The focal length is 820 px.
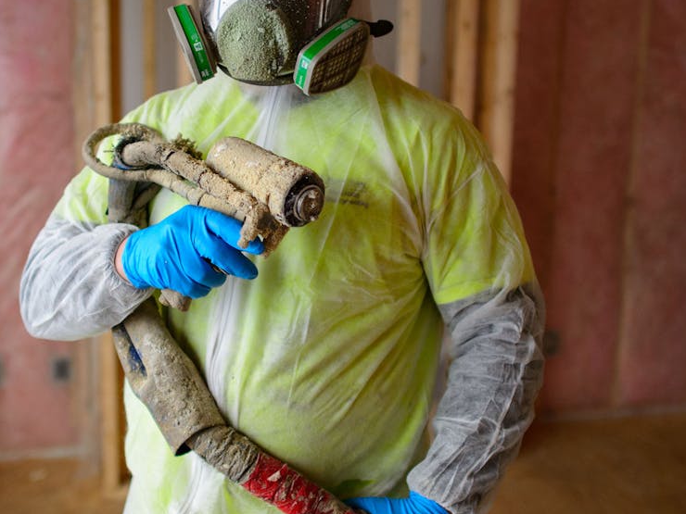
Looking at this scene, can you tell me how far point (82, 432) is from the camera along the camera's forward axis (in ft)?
10.1

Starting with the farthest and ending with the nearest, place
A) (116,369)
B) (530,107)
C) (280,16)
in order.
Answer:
(530,107) → (116,369) → (280,16)

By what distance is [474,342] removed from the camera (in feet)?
4.08

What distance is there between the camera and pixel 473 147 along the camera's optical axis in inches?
49.4

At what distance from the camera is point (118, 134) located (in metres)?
1.16

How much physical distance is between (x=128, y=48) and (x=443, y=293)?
1816mm

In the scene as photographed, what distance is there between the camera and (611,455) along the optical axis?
3.41 metres

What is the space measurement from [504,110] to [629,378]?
1.51 m

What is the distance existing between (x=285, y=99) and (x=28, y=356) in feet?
7.19

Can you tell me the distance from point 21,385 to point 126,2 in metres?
1.48

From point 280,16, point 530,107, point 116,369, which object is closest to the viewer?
point 280,16

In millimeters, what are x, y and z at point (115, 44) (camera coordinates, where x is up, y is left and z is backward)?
(685, 734, -2554)

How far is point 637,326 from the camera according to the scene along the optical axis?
3724mm

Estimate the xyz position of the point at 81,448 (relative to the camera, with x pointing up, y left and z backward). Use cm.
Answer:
(-74, 101, -312)

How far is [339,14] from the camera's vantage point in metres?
1.17

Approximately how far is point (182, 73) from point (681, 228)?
7.60ft

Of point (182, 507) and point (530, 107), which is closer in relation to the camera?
point (182, 507)

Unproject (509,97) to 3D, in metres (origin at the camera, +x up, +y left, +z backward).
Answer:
(0.57, -0.59, -2.93)

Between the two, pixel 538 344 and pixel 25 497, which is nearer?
pixel 538 344

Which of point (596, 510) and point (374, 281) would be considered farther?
point (596, 510)

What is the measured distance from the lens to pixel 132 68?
8.70ft

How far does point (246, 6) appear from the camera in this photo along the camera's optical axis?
43.1 inches

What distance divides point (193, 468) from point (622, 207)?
280cm
